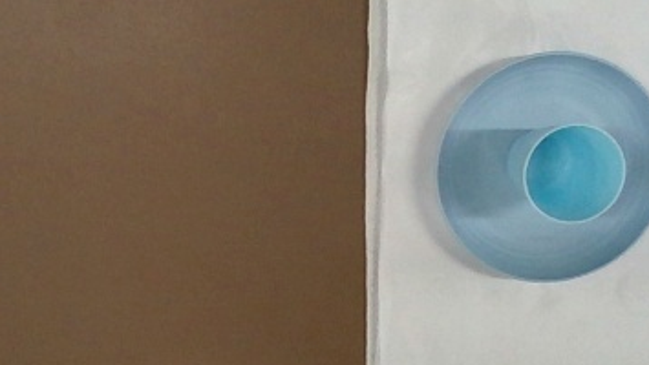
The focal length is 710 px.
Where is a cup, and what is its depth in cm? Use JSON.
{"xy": [573, 168], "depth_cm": 59.3}
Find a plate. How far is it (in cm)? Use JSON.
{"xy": [481, 210], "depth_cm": 62.2}
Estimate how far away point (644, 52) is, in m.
0.60
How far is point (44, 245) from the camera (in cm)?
65.5
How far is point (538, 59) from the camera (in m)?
0.60
